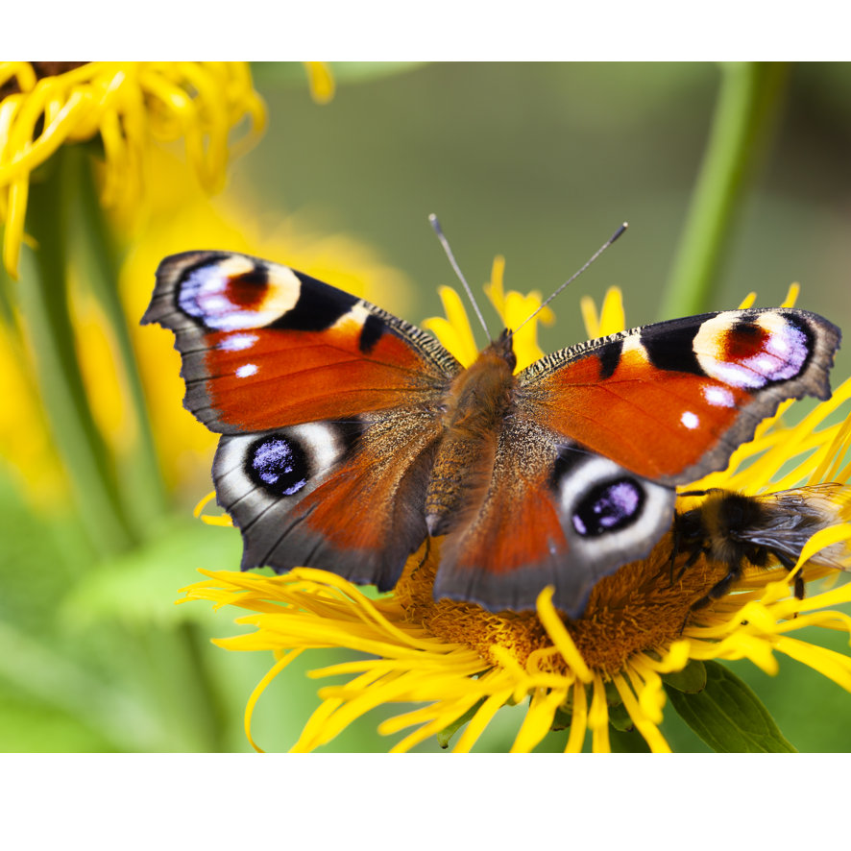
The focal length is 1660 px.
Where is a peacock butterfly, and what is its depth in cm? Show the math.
Position in the image: (463, 433)
Edge pixels: (188, 407), (826, 397)
Size in the image = √((826 - 188)² + (407 - 397)²) = 638 px
Physical size ≈ 5.1 cm
Distance from the camera = focal length · physical size / size in the image = 1660 · 5.1 / 638 = 13.3 cm
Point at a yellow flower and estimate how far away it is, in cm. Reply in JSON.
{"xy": [620, 606], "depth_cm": 13.2}
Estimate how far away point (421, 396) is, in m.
0.143
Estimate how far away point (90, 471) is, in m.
0.166
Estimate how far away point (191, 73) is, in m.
0.154
